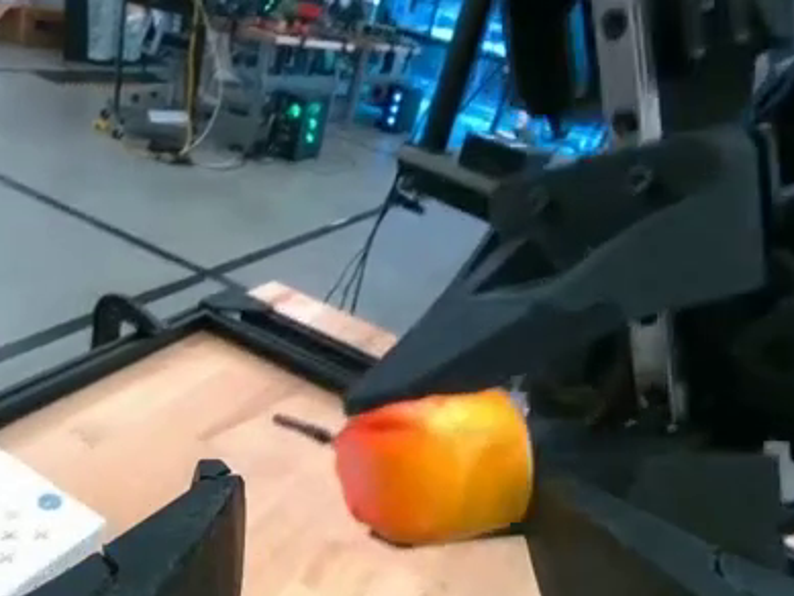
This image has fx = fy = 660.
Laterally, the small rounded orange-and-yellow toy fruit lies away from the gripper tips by 0.3 inches to the right.
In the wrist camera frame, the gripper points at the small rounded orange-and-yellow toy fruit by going up.
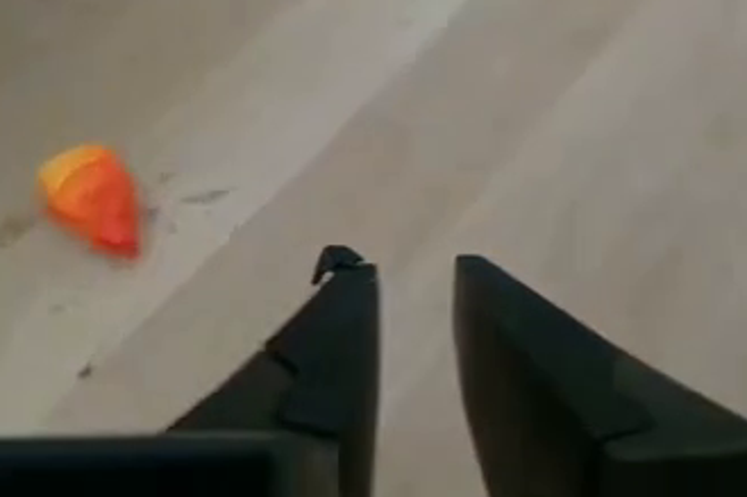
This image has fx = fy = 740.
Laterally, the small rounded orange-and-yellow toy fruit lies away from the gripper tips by 3.3 inches to the left.
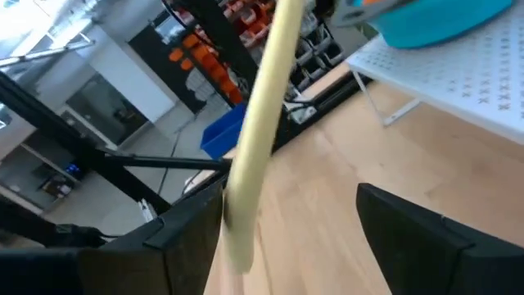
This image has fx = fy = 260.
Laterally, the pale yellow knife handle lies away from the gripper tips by 0.4 inches to the left.
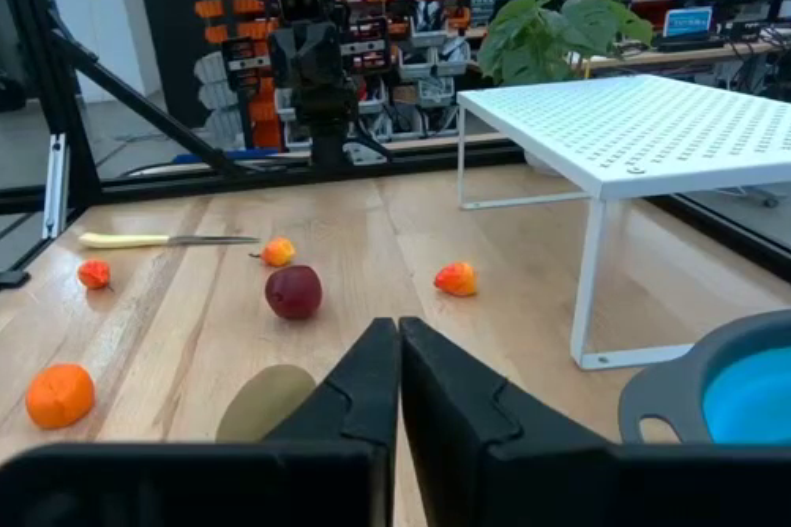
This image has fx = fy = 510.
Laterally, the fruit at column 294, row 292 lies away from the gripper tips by 2.0 inches to the left.
